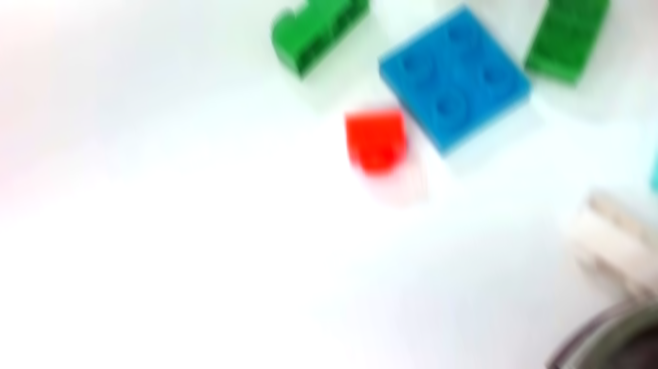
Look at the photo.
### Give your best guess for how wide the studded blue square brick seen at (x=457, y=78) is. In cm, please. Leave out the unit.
3

